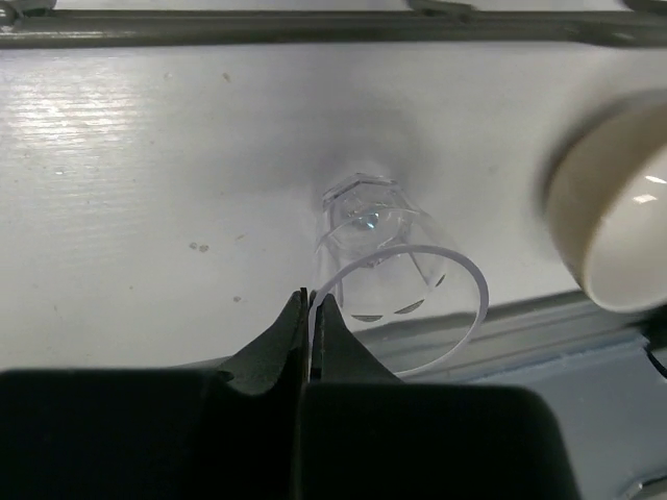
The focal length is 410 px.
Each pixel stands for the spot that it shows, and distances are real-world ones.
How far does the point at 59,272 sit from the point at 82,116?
0.261 feet

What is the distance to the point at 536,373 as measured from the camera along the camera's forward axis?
0.365 metres

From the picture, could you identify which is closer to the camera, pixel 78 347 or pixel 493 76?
pixel 493 76

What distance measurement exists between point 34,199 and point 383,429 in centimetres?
19.7

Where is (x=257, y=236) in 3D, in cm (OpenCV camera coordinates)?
(-3.9, -0.8, 21.3)

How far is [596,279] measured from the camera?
0.229 m

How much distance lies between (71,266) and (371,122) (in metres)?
0.160

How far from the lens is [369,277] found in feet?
0.581

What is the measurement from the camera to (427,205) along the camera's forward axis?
231mm

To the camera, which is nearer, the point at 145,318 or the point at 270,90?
the point at 270,90

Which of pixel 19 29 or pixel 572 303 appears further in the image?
pixel 572 303

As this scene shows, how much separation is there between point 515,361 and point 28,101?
36.4 centimetres

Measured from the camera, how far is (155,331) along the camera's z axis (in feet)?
0.757

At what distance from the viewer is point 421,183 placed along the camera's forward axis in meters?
0.221

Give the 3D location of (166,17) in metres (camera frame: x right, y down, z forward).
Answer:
(-0.063, -0.089, 0.153)

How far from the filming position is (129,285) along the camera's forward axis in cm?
20.9

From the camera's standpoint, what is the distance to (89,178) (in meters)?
0.174
